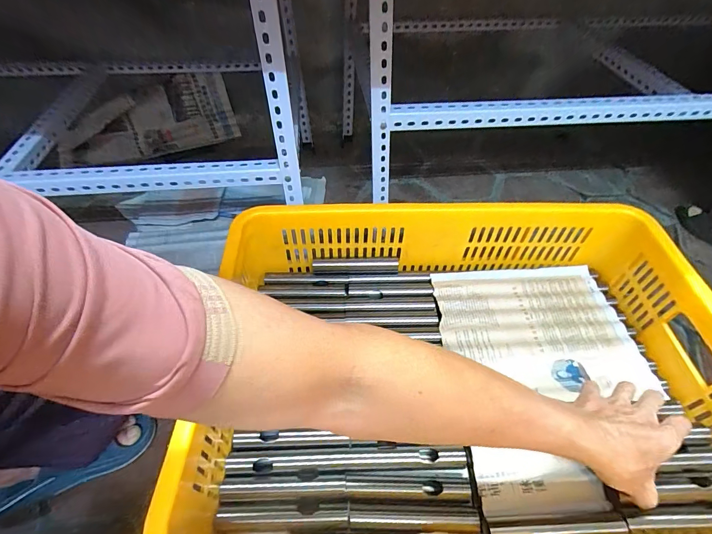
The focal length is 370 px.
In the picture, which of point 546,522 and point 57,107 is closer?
point 546,522

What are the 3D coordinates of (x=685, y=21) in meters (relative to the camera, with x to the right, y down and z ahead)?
(0.872, -0.649, 0.969)

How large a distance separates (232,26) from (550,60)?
900mm

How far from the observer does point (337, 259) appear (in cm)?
59.7

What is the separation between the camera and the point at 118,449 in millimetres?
579

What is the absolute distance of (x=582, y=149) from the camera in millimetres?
1124

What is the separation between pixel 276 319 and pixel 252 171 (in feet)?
1.618

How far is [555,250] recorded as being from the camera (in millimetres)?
602

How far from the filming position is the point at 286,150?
0.622 m

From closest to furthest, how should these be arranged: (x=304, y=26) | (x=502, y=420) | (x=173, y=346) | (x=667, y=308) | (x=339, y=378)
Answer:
1. (x=173, y=346)
2. (x=339, y=378)
3. (x=502, y=420)
4. (x=667, y=308)
5. (x=304, y=26)

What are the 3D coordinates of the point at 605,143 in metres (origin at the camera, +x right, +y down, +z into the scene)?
(0.745, -0.369, 1.092)

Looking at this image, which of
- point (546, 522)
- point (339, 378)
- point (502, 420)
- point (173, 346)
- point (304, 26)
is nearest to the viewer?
point (173, 346)

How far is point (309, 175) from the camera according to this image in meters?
1.091

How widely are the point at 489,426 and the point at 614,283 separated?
17.40 inches

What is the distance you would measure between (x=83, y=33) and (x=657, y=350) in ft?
5.024

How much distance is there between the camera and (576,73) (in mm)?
1093

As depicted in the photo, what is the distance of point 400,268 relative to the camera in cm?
62.2

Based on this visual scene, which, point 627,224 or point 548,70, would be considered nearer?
point 627,224

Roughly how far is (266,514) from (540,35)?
49.01 inches

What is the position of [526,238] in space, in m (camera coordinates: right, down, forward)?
(0.271, -0.046, 0.581)

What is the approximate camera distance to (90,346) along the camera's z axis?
16.8 centimetres

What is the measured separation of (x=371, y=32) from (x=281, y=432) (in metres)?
0.565
